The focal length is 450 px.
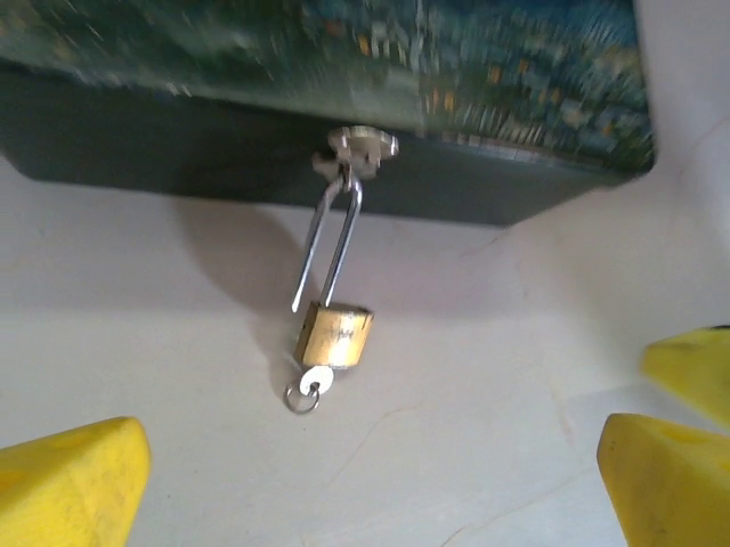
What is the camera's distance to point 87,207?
7.18 inches

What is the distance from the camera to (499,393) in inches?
9.12

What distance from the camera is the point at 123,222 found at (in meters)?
0.186

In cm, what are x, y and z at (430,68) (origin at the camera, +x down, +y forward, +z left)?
(-6.7, 14.7, -2.1)

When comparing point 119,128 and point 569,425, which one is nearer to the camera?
point 119,128

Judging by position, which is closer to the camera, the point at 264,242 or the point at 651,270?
the point at 264,242

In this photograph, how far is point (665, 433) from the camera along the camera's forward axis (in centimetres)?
8.0

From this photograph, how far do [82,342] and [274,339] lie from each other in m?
0.074

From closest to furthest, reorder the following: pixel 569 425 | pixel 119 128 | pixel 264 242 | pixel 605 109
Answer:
pixel 119 128 → pixel 605 109 → pixel 264 242 → pixel 569 425

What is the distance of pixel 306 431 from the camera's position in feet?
0.643

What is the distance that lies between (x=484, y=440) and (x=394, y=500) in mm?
55

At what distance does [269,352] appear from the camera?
0.197 meters

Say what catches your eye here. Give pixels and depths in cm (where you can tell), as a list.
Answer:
- shackle (331, 245)
- tin box (171, 137): 14.1 cm
- key (310, 388): 20.0 cm
- hasp (356, 143): 14.2 cm

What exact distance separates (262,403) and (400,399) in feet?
0.212

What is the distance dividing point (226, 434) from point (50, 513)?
0.399 feet

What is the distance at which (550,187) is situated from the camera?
187 millimetres

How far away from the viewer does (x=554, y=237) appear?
0.263m

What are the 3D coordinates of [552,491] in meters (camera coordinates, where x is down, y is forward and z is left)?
(0.114, 0.232, -0.098)
